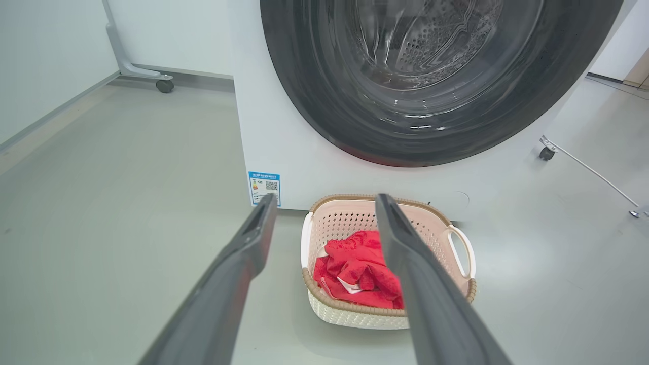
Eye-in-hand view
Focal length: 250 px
[request] Depth check: is the basket at column 345, row 218 in front of the spot at column 93, row 159 from the camera's point of view?
[reply] Yes
[request] Under 37in from the camera, the spot at column 296, row 144?
[reply] Yes
[request] How far is the spot at column 555, row 66 from where the picture was taken?
[reply] Seen from the camera, the spot at column 555, row 66 lies at a depth of 14.6in.
[request] Report the depth value at the spot at column 182, row 22.
[reply] From the viewpoint of this photo, the spot at column 182, row 22 is 39.5in away.
